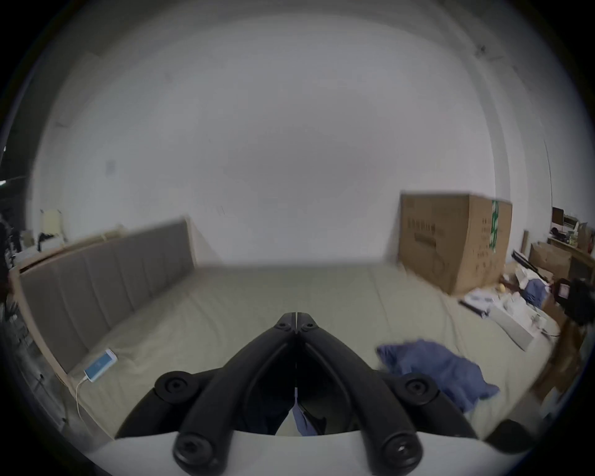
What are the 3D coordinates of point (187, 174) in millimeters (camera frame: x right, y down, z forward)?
(-801, -469, 1065)

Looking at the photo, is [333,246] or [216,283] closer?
[216,283]

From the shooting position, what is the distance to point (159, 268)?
75.6 centimetres

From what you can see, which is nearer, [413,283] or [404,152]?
[413,283]

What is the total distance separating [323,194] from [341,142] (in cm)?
38.0

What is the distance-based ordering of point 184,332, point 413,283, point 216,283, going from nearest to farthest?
point 184,332 → point 413,283 → point 216,283

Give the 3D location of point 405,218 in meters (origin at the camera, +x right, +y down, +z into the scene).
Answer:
(0.746, -0.138, 1.074)

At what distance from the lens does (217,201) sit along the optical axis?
3.619ft

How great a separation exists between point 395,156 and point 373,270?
0.814 metres

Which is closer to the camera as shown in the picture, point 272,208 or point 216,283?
point 216,283

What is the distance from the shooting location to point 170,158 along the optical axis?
40.94 inches

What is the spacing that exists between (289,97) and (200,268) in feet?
4.513

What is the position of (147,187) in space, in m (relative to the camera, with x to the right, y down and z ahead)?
(-1.263, -0.425, 1.075)

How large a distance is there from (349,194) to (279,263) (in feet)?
2.146

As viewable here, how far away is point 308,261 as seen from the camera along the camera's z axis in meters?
1.181

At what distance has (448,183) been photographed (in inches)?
41.80

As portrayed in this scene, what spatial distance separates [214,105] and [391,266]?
1.718 meters

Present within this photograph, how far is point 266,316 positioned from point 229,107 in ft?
4.453

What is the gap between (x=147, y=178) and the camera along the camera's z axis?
1060mm

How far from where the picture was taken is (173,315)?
57.4 centimetres

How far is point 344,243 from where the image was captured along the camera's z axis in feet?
3.789

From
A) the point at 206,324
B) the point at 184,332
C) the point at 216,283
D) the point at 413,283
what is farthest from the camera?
the point at 216,283

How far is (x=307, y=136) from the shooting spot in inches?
40.42
